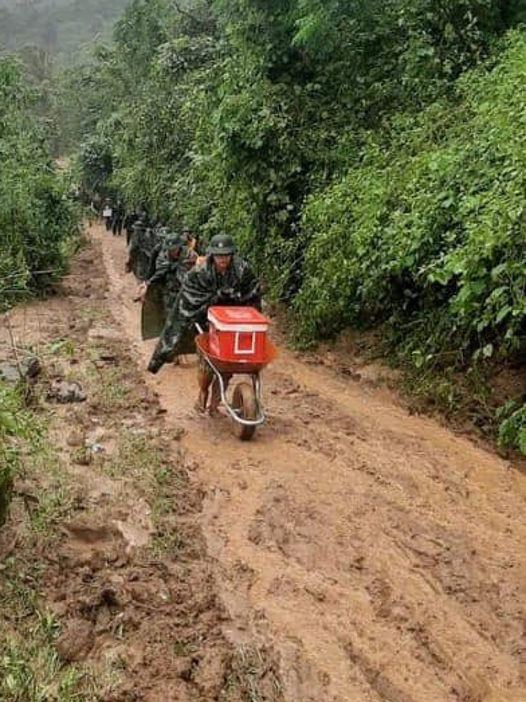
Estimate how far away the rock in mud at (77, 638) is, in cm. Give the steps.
Endpoints: (74, 620), (74, 662)
True span ≈ 20.4 cm
Apparent span = 662 - 620 = 42 px
Focal length ≈ 710 px
Depth = focal length * true span / apparent span = 710 * 20.4 / 42 = 344.9 cm
